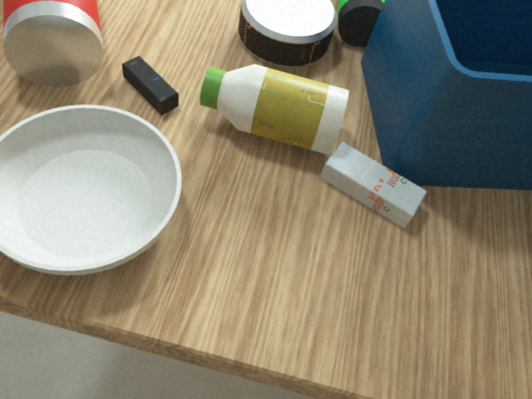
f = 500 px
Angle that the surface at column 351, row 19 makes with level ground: 90 deg
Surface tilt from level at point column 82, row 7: 46 deg
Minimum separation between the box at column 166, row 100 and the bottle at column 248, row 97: 2.0 centimeters
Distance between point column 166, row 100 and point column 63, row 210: 11.4 centimeters
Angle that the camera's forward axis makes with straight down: 33 deg
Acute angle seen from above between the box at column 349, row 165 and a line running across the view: 33 deg
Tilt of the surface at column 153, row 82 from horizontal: 0 deg
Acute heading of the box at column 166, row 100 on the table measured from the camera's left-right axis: 47 deg
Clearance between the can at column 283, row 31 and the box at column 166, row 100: 8.8 centimeters
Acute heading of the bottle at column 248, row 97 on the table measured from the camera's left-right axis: 13 deg
